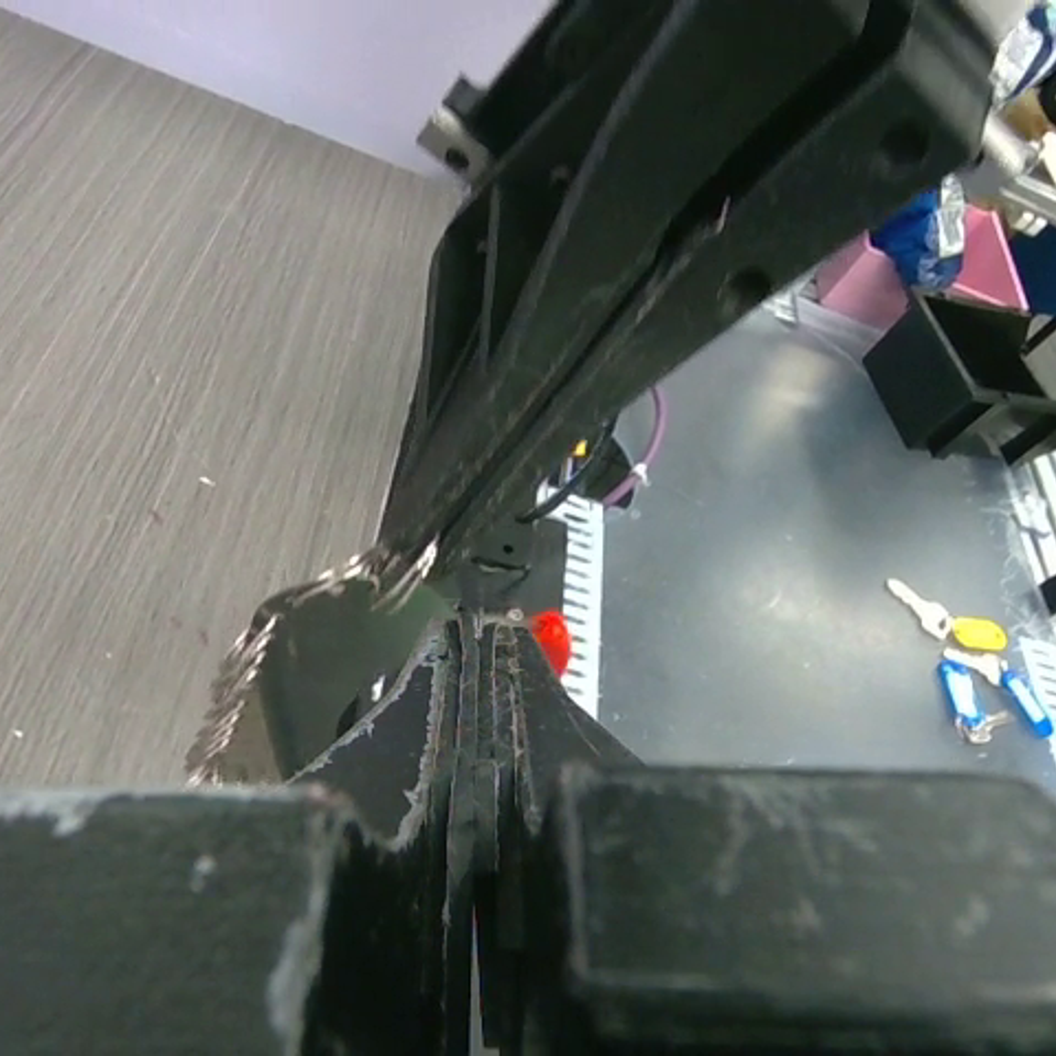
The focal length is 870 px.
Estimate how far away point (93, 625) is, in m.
0.40
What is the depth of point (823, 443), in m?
0.67
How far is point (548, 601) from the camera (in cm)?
49.5
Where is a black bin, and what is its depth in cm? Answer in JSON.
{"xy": [960, 390], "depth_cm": 65.6}
